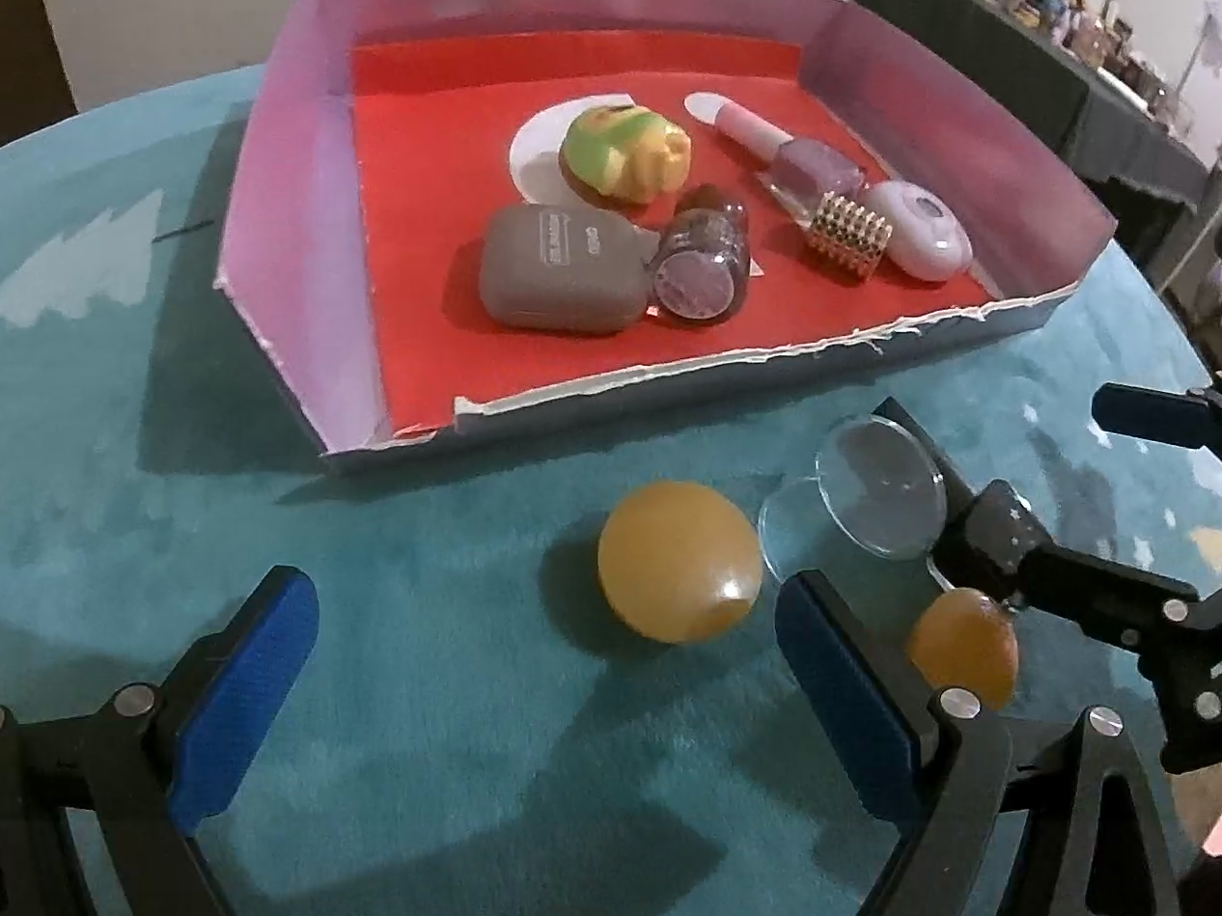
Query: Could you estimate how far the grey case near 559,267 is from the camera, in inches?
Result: 6.4 in
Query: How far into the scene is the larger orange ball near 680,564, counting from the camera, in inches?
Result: 4.9 in
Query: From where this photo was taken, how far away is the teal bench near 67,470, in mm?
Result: 138 mm
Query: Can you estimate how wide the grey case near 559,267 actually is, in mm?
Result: 50 mm
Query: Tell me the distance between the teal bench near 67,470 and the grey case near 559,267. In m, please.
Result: 0.162 m
